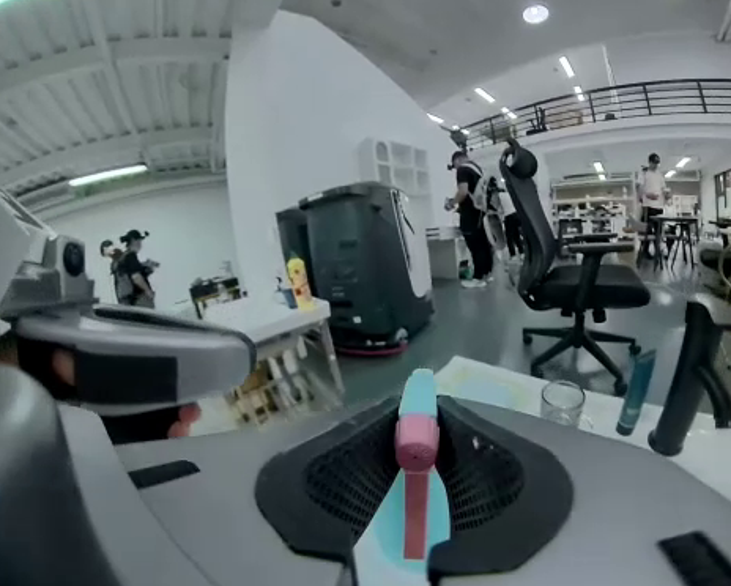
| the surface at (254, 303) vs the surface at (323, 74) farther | The surface at (323, 74) |
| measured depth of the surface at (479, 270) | 2.56 meters |
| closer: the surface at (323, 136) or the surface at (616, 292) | The surface at (616, 292) |
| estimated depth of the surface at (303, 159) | 2.03 meters |
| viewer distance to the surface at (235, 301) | 1.29 meters |
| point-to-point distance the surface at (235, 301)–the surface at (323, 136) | 1.81 meters |
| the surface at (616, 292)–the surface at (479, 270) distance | 2.07 meters |
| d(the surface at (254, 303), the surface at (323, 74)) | 2.49 meters |
